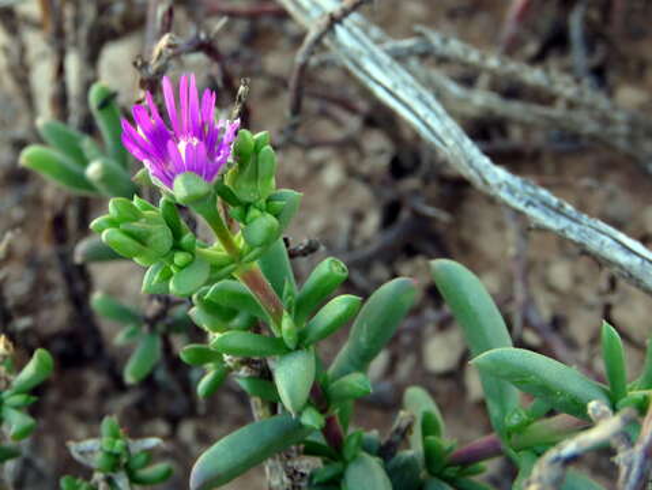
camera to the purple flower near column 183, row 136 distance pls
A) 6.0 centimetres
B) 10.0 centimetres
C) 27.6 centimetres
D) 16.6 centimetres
D

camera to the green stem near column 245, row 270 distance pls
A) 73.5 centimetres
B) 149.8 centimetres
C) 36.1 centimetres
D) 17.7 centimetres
D

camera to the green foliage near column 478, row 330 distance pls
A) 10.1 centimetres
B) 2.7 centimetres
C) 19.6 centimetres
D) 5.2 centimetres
C

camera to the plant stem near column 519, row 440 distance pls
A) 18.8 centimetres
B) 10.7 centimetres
A

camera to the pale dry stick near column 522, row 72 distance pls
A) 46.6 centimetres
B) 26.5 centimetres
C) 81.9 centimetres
B

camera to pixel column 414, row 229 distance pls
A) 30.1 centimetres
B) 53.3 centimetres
A

